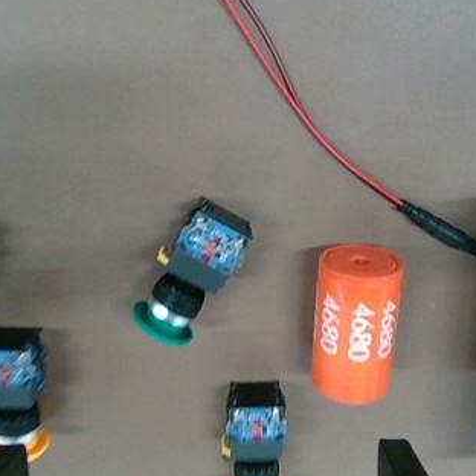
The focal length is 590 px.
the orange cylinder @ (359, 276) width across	1.7 inches
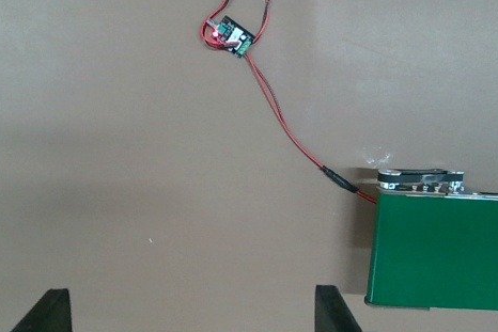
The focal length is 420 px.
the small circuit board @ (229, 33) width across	1.3 inches
